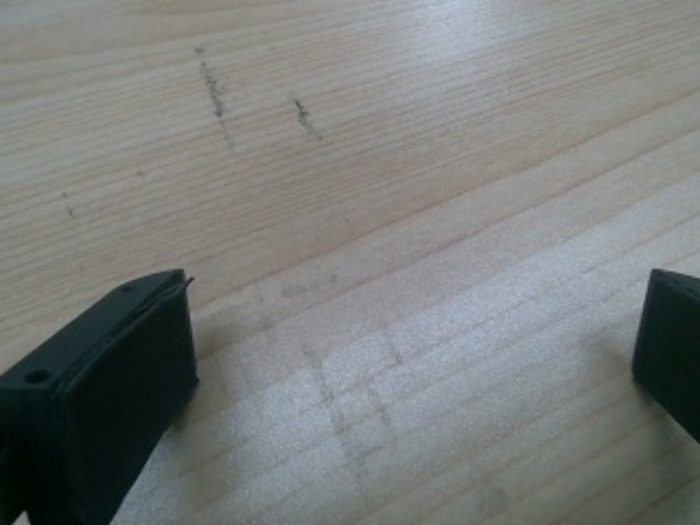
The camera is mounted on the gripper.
[INFO] depth reading for the spot at pixel (130, 117) (centimetres): 13
[INFO] depth to the spot at pixel (206, 252) (centimetres): 11
[INFO] lens-to-spot at pixel (449, 31) distance (centimetres): 14
[INFO] the spot at pixel (677, 368) range from camera (centimetres): 8
[INFO] the spot at pixel (110, 392) vs the spot at pixel (40, 178) closest: spot at pixel (110, 392)
[INFO] the spot at pixel (206, 252) → the spot at pixel (677, 368) length (centimetres): 10
